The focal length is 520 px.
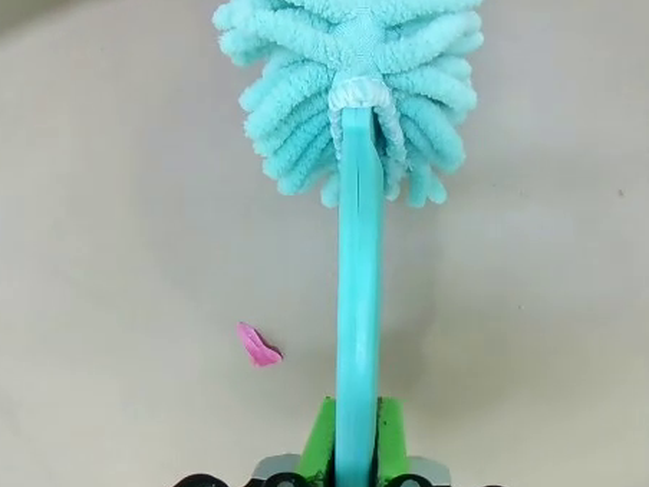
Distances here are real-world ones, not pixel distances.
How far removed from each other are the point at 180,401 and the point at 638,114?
0.264 m

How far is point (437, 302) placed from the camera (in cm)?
22.6

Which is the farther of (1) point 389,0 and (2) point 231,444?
(2) point 231,444

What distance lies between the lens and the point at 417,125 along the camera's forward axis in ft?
0.446

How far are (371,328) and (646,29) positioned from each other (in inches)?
7.94

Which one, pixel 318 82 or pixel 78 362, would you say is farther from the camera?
pixel 78 362

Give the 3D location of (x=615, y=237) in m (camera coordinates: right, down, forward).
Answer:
(0.132, -0.004, 0.210)

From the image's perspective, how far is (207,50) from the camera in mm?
228

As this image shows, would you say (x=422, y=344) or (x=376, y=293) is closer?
(x=376, y=293)

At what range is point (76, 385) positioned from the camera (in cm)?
26.0

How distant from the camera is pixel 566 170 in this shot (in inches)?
8.30

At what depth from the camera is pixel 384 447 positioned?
4.53 inches

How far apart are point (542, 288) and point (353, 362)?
136 mm

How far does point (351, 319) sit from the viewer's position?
119mm

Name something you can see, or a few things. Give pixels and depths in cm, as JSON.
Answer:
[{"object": "duster", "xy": [352, 49], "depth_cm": 12.8}]

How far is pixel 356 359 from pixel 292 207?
12.4 cm

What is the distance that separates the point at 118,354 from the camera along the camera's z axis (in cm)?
25.3

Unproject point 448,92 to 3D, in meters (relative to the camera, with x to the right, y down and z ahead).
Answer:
(0.033, -0.041, 0.132)
